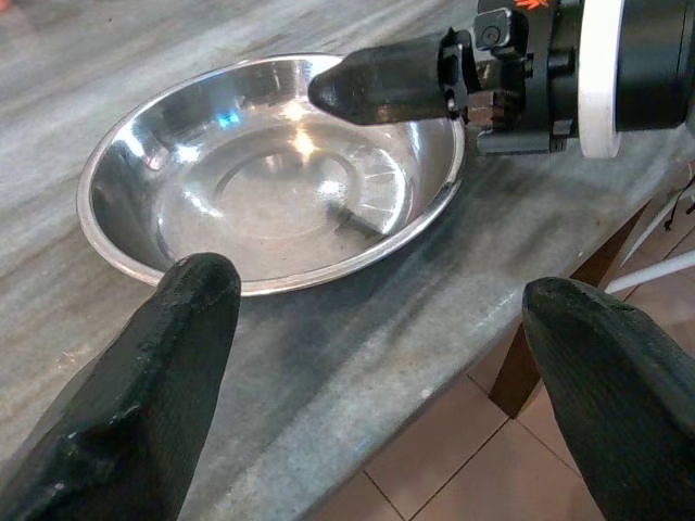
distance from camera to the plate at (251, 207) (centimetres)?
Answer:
21.2 cm.
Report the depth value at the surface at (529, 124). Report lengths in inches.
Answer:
6.2 in.
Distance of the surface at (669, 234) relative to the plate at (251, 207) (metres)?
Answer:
1.150 m.
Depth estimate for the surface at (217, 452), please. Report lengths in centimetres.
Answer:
13.8 cm.
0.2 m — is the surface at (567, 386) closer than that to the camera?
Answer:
Yes.
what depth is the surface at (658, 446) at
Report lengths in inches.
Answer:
2.4 in.
